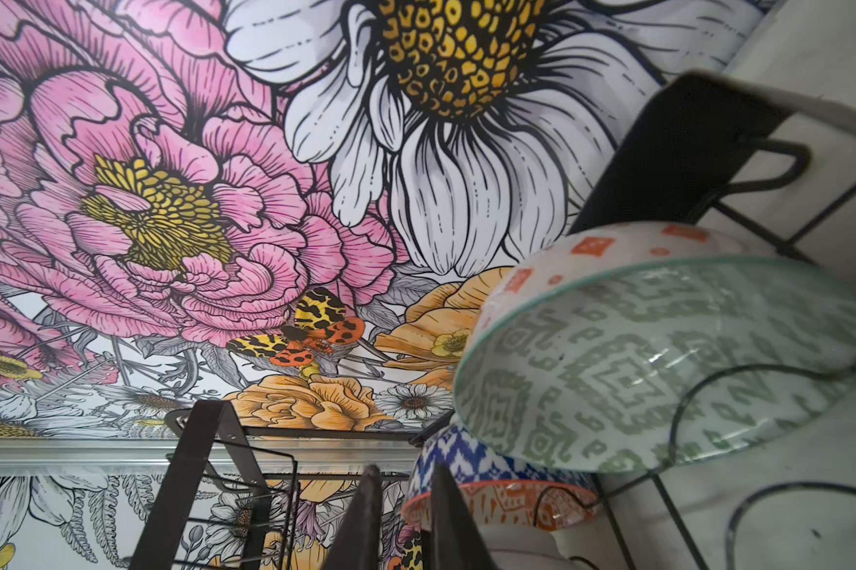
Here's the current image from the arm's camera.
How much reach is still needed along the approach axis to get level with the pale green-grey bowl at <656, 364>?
The pale green-grey bowl at <656, 364>: 5.7 centimeters.
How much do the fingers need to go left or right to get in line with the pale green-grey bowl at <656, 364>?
Best guess: 11.2 centimeters to the right.
